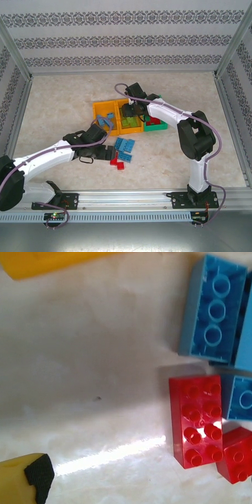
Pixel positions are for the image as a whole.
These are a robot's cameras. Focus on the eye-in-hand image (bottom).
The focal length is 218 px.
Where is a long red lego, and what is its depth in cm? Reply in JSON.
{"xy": [195, 421], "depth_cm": 14.7}
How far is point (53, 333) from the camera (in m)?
0.137
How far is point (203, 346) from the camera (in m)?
0.144
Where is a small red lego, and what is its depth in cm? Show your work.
Pixel: (239, 454)
Edge pixels: (225, 478), (249, 430)
Apparent size = √((249 − 225)² + (478 − 430)²) = 54 px
Physical size ≈ 4.2 cm
Distance from the camera = focal length × physical size / apparent size = 218 × 4.2 / 54 = 17.0 cm
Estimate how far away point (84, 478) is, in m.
0.154
